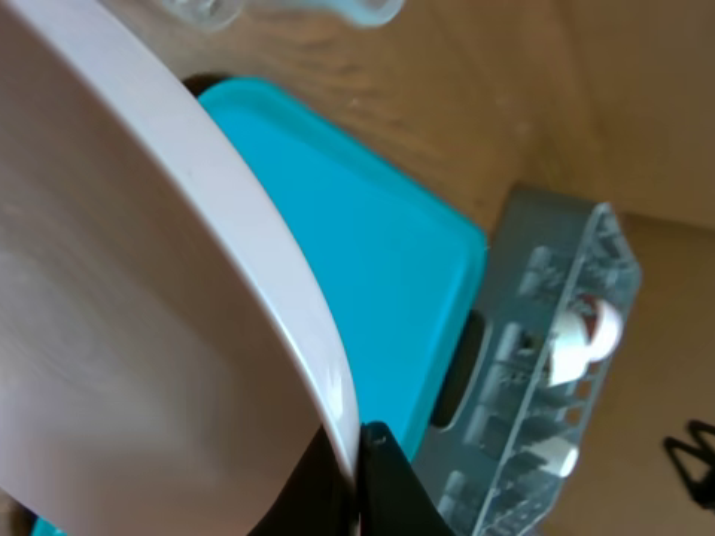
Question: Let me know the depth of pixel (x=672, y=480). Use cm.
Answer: About 101.2 cm

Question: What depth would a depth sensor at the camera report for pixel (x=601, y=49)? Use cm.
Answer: About 61.0 cm

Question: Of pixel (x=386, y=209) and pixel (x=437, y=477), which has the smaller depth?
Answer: Pixel (x=386, y=209)

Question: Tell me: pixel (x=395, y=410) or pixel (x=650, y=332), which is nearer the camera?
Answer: Pixel (x=395, y=410)

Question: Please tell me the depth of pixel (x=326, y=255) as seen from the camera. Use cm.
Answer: About 36.4 cm

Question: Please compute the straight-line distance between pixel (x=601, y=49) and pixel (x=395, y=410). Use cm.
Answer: About 51.4 cm

